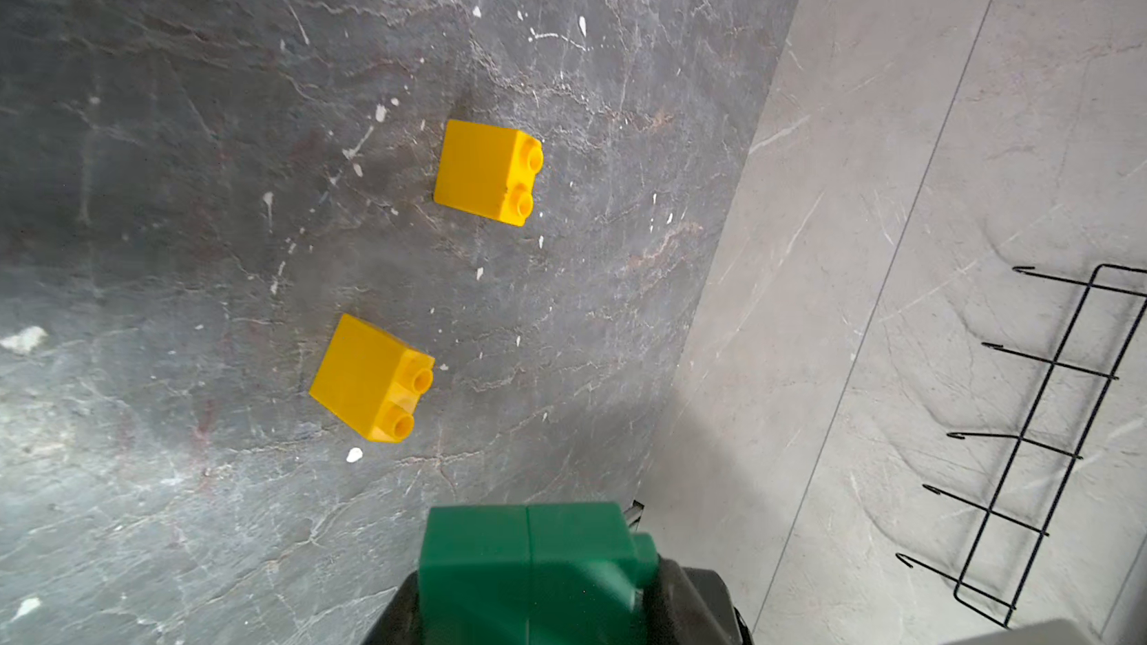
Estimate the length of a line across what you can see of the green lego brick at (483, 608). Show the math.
True span ≈ 1.8 cm
Edges: (419, 609), (529, 608)
Span in pixels = √((529 - 419)² + (609 - 608)²) = 110 px
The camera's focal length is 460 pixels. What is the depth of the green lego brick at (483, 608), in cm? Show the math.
Distance = focal length × true span / span in pixels = 460 × 1.8 / 110 = 7.5 cm
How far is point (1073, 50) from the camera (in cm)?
45.8
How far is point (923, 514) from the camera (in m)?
0.498
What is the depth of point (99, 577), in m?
0.136
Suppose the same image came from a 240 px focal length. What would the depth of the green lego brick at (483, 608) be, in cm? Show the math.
Distance = focal length × true span / span in pixels = 240 × 1.8 / 110 = 3.9 cm
